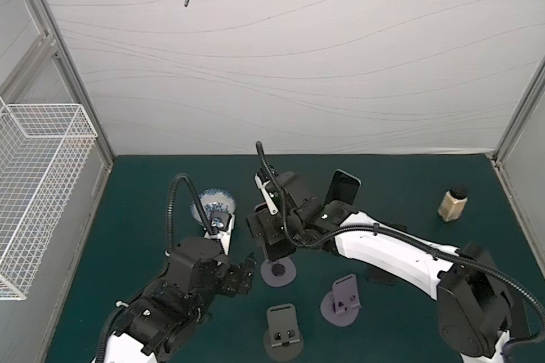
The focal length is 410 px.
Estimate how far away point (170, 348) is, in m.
0.532
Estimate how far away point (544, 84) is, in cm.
105.5
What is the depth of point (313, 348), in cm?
87.7
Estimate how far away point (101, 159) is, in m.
1.243
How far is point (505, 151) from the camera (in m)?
1.243
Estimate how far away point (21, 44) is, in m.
0.873
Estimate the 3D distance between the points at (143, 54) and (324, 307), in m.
0.747
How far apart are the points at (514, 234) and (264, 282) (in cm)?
67.9
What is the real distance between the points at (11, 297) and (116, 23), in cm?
64.5
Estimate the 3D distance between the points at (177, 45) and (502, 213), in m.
0.954
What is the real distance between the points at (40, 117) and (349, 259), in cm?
64.0
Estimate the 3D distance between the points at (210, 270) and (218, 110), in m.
0.655
